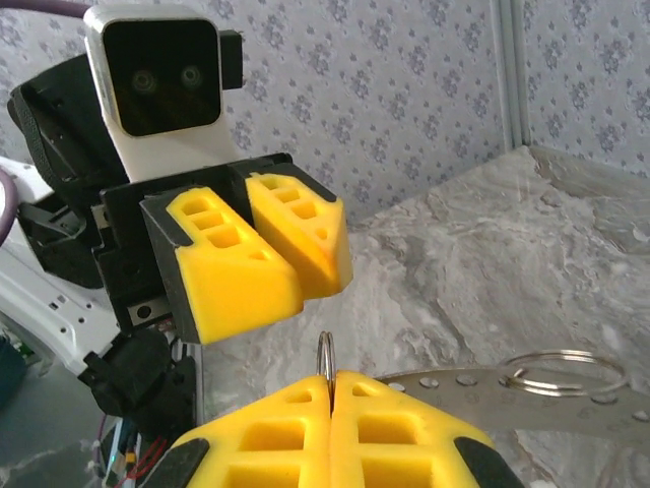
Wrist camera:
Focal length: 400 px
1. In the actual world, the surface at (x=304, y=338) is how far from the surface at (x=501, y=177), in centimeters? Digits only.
46.9
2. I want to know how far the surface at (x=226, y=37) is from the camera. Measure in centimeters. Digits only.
15.7
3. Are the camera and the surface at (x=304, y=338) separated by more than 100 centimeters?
No.
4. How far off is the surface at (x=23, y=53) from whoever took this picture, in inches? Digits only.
21.9
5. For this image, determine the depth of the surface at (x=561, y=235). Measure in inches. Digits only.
21.7
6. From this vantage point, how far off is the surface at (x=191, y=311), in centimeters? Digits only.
12.6
